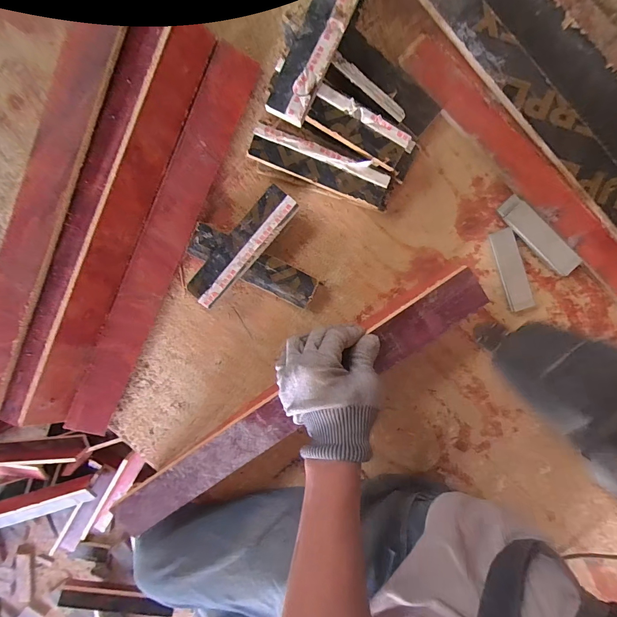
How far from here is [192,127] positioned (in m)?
0.39

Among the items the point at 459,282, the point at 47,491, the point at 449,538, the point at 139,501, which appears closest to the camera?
the point at 449,538

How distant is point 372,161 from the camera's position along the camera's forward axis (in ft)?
1.27

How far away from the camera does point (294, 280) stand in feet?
1.38

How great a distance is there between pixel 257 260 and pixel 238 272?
0.094 feet

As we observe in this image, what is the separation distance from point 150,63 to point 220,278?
232 mm

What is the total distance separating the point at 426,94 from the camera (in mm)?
391

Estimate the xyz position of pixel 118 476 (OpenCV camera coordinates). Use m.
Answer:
(-0.570, 0.502, 1.031)

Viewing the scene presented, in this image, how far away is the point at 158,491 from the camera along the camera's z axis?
0.41 m

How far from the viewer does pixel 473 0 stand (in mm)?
369

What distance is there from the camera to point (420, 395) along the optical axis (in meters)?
0.46

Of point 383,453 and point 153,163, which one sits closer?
point 153,163

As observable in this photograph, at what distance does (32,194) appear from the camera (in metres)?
0.38

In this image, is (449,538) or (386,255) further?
(386,255)

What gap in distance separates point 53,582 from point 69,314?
126.8 centimetres

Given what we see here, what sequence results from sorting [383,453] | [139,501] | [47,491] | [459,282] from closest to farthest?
1. [459,282]
2. [139,501]
3. [383,453]
4. [47,491]

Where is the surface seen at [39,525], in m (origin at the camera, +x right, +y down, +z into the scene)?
(-0.841, 0.678, 1.077)

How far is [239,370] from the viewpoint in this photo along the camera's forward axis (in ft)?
1.51

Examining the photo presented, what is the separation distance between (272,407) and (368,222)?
25.2cm

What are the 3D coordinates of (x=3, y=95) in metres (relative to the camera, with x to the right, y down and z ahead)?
(-0.365, -0.255, 0.413)

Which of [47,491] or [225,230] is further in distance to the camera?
[47,491]

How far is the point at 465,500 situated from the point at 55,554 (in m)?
1.33

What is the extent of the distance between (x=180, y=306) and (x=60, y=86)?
0.26 metres
